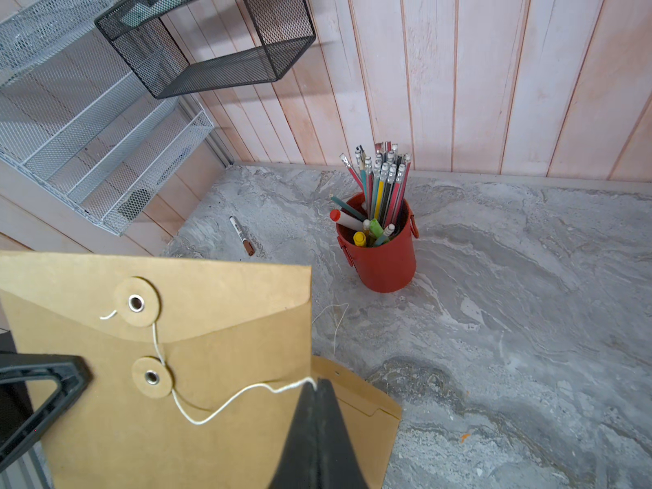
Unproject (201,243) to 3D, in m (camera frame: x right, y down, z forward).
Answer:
(-0.303, -0.003, 0.656)

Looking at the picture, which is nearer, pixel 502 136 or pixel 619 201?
pixel 619 201

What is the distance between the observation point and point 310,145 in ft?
2.205

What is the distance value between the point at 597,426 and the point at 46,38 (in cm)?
87.7

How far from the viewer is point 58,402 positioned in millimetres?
152

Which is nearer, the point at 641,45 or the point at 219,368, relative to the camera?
the point at 219,368

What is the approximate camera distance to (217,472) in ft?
0.510

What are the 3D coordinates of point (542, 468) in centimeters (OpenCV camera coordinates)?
(20.9, 20.1, 27.3)

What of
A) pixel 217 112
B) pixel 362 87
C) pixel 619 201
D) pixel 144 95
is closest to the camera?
pixel 619 201

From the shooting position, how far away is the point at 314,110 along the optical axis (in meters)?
0.584

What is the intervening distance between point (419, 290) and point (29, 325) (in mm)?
400

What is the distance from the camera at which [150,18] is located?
0.391m

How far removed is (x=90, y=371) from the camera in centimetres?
14.8

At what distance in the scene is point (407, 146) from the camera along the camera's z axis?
1.778 ft

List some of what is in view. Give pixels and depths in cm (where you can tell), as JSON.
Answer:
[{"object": "string", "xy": [195, 422]}, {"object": "table", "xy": [536, 296], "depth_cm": 35.2}]

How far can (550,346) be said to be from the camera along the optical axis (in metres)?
0.321

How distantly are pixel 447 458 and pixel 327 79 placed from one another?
22.26 inches

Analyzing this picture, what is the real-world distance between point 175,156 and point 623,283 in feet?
2.601
